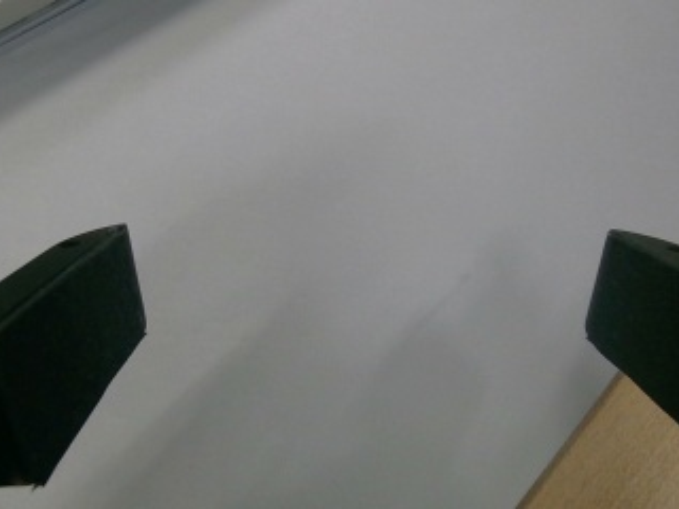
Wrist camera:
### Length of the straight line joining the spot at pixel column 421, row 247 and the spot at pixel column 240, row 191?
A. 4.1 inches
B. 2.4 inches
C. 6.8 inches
B

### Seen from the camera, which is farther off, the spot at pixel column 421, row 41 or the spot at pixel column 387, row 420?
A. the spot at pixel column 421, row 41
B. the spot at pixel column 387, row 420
A

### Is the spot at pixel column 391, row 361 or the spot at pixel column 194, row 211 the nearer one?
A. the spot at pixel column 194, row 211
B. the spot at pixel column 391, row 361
B

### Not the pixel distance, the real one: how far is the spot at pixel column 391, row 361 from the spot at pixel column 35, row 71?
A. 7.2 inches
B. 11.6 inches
A

